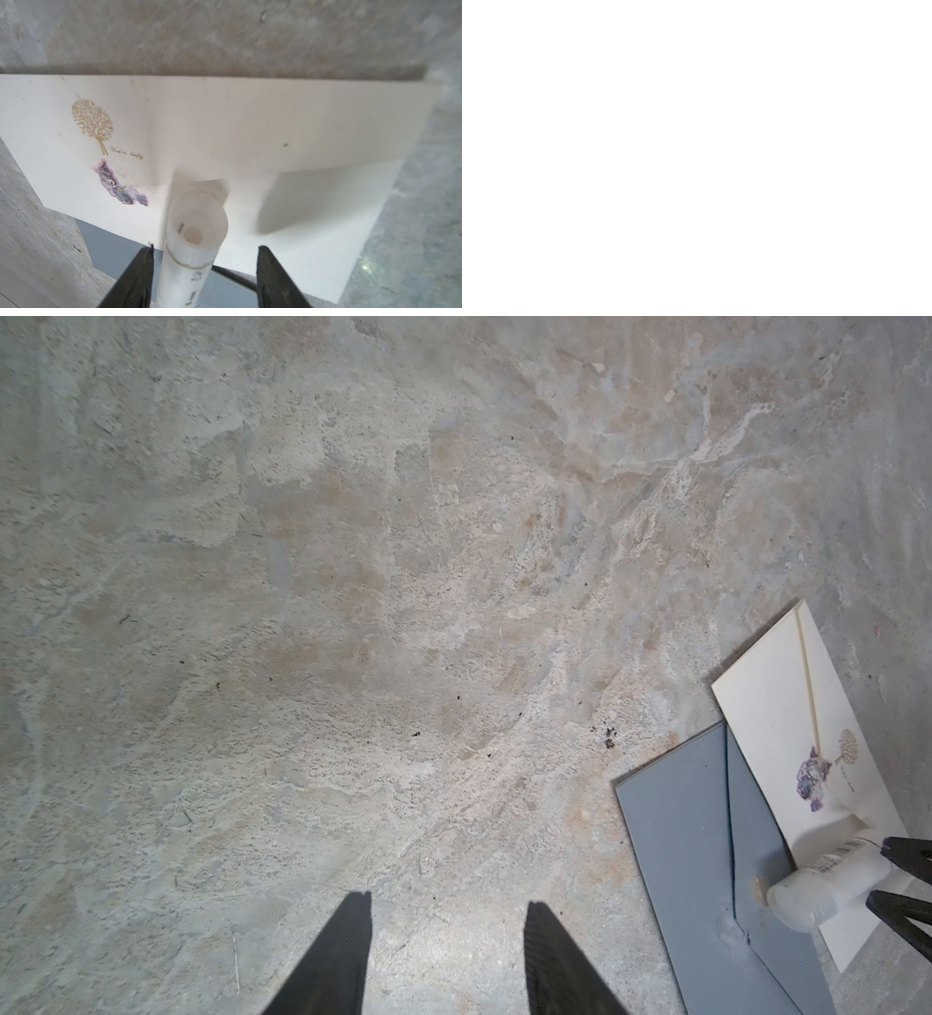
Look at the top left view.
- distance, fingertips to the white tube near (189, 276) (cm): 1.0
